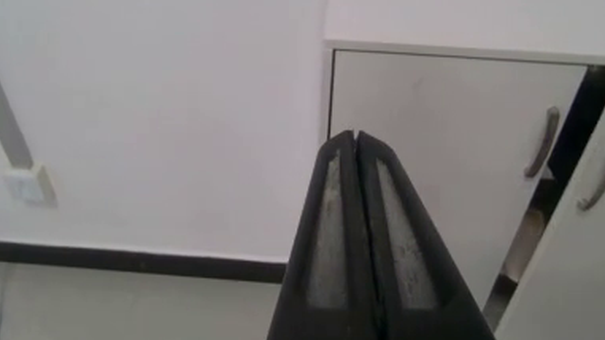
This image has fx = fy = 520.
> What is the depth value of pixel 216,113? (in mm)
843
> Estimate the distance from the camera to pixel 459,127. (in mm)
511
> Depth to pixel 202,264, please. (in mm)
1098
> How much is the distance from pixel 459,127 to pixel 110,274? (in mm)
872
